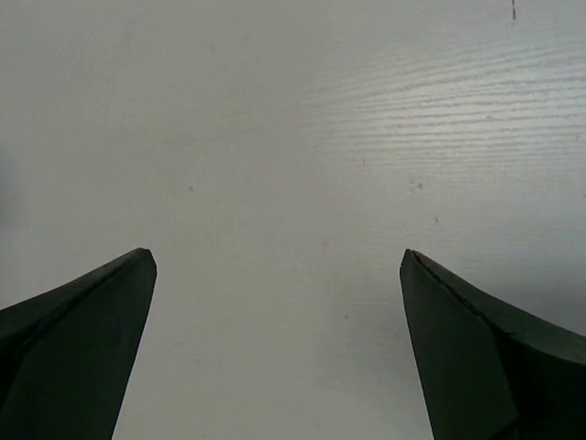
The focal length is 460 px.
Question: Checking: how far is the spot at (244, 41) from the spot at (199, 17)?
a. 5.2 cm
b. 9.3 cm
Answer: a

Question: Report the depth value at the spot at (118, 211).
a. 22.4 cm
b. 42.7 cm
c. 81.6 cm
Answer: b

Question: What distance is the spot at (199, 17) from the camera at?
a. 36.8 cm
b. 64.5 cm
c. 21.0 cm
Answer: a

